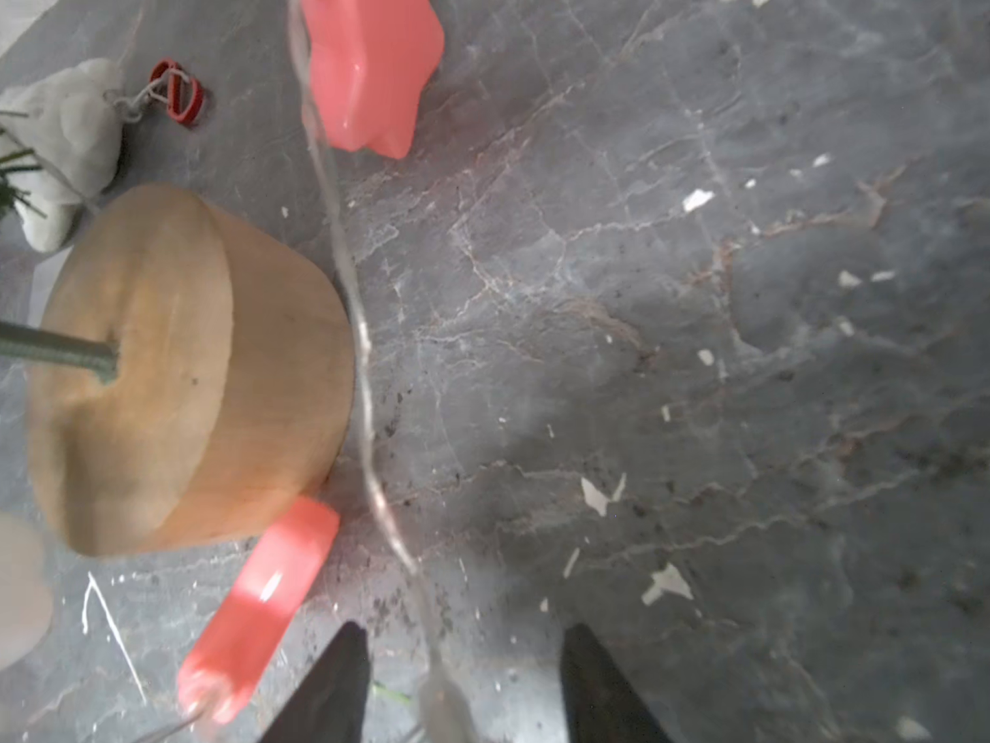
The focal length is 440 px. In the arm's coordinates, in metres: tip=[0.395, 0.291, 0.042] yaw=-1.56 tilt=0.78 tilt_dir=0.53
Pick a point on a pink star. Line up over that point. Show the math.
Pink star: pixel (364, 28)
Where the gripper would land: (516, 612)
Gap right in the image ≈ -0.027 m
Gap up in the image ≈ 0.148 m
Image right, in the arm's axes = (cos(yaw), sin(yaw)) = (cos(-1.56), sin(-1.56)) = (0.011, -1.000)
Image up, in the arm's axes = (-sin(yaw), cos(yaw)) = (1.000, 0.011)
Move = gap right × image right + gap up × image up = -0.027 × (0.011, -1.000) + 0.148 × (1.000, 0.011) = (0.148, 0.029) m
Goal = tip + move = (0.395, 0.291) + (0.148, 0.029) = (0.543, 0.320) m
Distance to move = √(0.148² + 0.029²) = 0.151 m
Lined up to begin with (within 0.02 m)? 0.151 ≥ 0.02, so no
